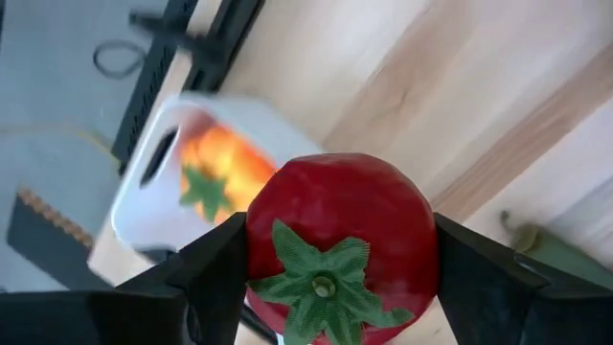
What distance is the white basket at 172,192 from the camera at? About 23.1 centimeters.
What distance is the spot at 169,264 from the camera at? About 7.0 centimeters.
What distance is the red toy tomato at 334,239 from the camera at? About 8.5 centimeters.
What distance is the spot at 40,138 from the camera at? About 146.9 centimeters.
What distance is the spot at 121,100 from the camera at? About 127.0 centimeters.
What distance is the spot at 416,26 from the camera at? About 20.9 centimeters.
What is the distance between the camera and the spot at 558,103? About 20.5 centimeters.
